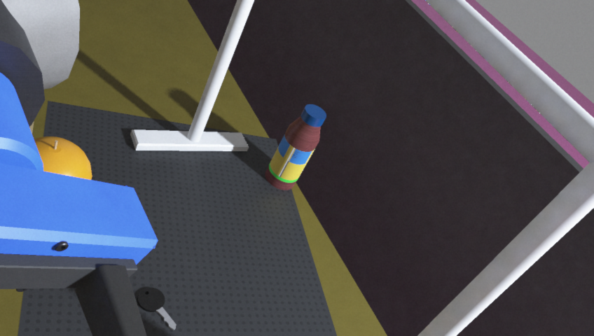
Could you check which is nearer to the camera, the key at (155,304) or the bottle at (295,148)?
the key
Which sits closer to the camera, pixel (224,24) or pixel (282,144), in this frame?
pixel (282,144)
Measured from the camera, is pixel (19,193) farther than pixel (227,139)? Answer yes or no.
no
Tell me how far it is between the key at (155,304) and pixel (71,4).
approximately 34.6 cm
